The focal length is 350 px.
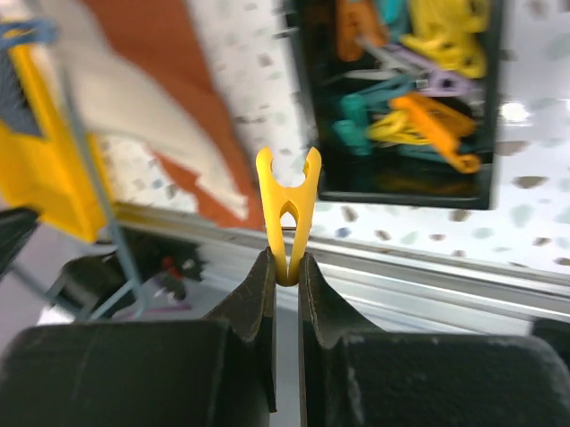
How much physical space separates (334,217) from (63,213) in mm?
479

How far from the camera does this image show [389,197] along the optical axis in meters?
0.240

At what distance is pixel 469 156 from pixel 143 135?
9.69 inches

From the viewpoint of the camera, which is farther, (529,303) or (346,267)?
(346,267)

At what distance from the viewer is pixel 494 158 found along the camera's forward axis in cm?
19.4

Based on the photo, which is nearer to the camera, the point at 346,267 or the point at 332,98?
the point at 332,98

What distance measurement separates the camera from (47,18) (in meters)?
0.215

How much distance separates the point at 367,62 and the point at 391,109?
41 mm

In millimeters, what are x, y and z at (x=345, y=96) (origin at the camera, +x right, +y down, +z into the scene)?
(47, -91, 275)

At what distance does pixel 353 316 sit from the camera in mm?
80

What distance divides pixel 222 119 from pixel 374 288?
0.798 feet

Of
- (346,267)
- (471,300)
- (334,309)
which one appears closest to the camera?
(334,309)

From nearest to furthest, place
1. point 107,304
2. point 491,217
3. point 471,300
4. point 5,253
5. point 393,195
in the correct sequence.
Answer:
point 393,195
point 5,253
point 491,217
point 471,300
point 107,304

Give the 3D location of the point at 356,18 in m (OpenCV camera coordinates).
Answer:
(0.051, -0.137, 0.247)

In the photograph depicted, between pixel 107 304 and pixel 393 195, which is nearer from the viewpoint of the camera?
pixel 393 195

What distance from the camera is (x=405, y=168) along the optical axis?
0.871 feet

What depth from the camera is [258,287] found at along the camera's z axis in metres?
0.101

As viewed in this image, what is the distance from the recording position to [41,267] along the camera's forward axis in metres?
0.706

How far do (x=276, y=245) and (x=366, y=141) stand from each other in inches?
7.28

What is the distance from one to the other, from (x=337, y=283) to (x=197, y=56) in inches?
11.29

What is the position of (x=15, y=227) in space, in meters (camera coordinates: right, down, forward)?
(-0.198, 0.010, 0.259)

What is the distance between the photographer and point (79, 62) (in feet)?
0.785

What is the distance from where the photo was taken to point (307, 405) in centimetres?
6.6
